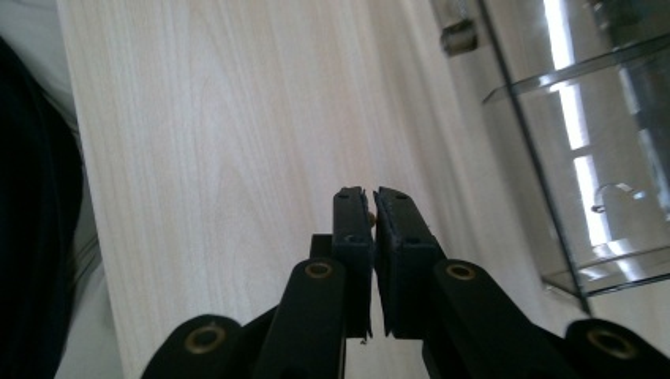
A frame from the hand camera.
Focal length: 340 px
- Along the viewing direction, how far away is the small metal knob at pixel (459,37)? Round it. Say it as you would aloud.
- twelve centimetres
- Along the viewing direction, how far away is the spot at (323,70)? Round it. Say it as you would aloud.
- seventeen centimetres
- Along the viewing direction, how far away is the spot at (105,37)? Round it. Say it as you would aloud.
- seventeen centimetres
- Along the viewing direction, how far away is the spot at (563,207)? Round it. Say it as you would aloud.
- sixteen centimetres
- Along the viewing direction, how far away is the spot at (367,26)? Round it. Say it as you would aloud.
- seventeen centimetres
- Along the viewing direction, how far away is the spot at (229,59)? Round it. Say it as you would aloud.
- seventeen centimetres
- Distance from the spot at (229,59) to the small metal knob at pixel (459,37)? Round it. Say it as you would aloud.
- eleven centimetres
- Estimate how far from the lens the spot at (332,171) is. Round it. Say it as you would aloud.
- seventeen centimetres
